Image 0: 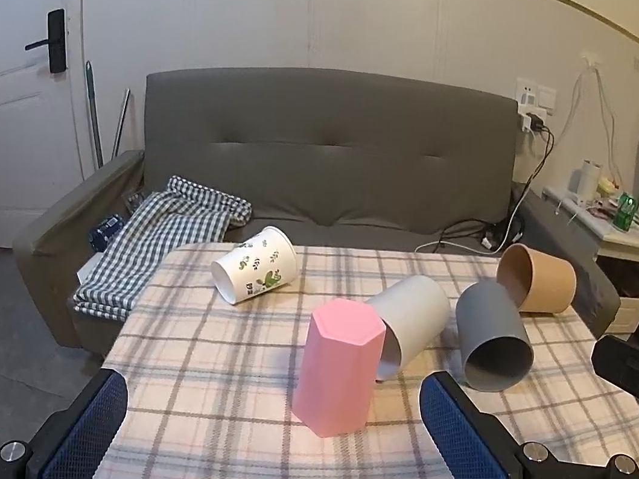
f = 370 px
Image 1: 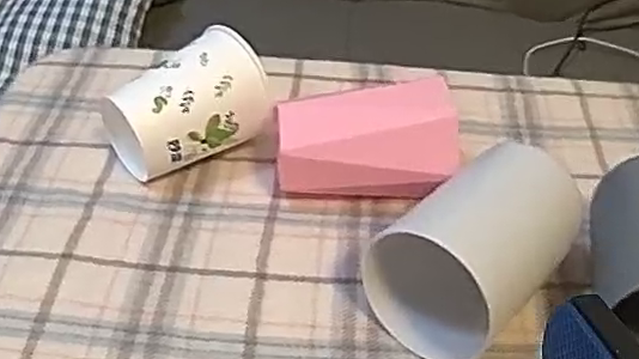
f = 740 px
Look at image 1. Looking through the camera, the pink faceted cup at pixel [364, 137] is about 0.385 m away.
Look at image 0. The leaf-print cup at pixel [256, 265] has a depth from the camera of 0.404 m.
